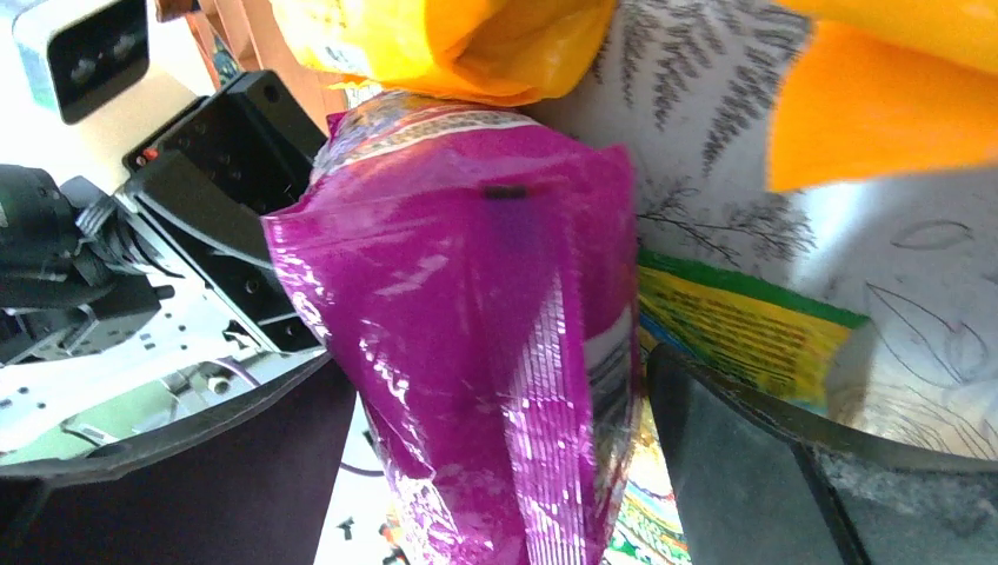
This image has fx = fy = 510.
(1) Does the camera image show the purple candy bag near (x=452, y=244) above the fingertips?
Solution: Yes.
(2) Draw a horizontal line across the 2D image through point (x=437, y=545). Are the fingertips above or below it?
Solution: Above.
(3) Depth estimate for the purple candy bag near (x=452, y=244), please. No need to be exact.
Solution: Approximately 0.09 m.
